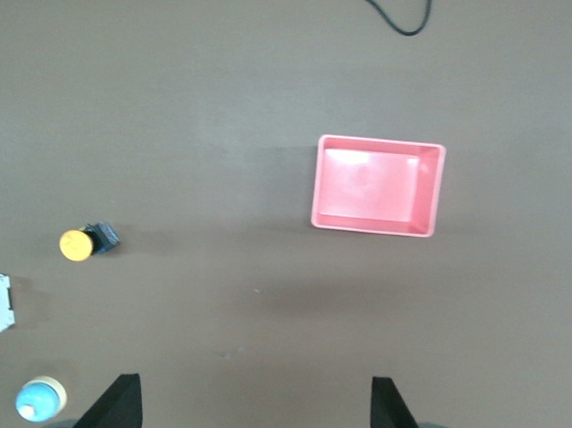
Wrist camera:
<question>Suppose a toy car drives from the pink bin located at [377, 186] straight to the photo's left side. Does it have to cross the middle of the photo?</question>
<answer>yes</answer>
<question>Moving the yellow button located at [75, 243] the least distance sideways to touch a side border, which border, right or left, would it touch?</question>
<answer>left</answer>
